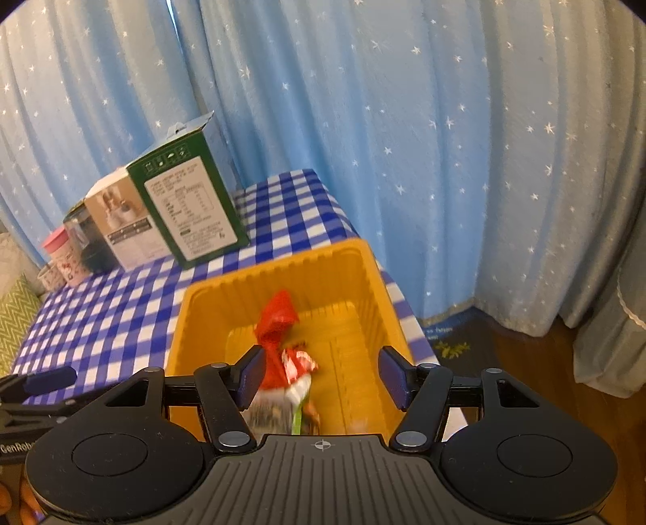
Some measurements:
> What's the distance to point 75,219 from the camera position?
481 mm.
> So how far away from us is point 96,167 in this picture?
668 mm.
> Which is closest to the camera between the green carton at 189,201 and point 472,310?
The green carton at 189,201.
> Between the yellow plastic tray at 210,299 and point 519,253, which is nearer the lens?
The yellow plastic tray at 210,299.
